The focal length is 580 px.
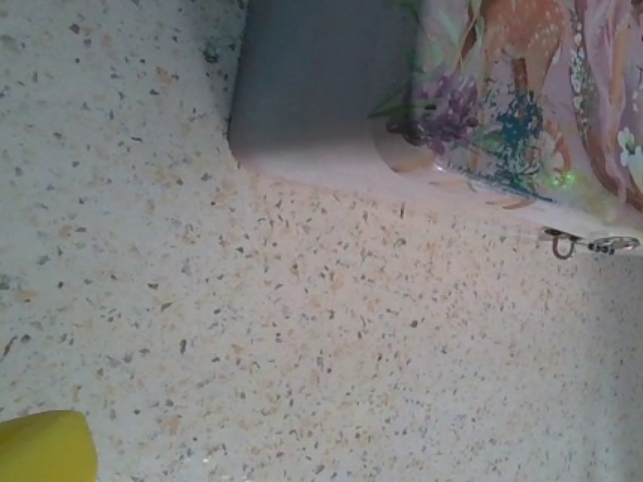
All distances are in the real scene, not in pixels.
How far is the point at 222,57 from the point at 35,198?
0.234 feet

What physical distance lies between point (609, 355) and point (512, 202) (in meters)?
0.26

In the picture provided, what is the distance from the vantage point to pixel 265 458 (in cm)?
20.9

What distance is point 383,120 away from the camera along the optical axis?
131mm

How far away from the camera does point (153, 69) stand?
0.18m

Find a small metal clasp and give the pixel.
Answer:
(595, 246)

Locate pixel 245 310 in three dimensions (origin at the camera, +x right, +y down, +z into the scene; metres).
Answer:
(-0.025, 0.023, 0.201)

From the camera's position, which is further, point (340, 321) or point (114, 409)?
point (340, 321)

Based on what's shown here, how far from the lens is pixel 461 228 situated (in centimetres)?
26.6

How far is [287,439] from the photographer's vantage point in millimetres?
214

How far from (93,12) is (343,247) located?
0.11 meters

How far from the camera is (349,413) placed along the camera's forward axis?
23.1 cm

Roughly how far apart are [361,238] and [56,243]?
0.11m

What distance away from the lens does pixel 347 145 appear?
0.14 metres

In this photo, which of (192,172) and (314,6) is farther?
(192,172)

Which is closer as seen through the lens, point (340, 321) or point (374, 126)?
point (374, 126)

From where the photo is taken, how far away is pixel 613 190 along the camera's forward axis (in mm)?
182

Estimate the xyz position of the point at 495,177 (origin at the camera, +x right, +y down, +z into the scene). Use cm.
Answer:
(4.3, -1.6, 14.2)
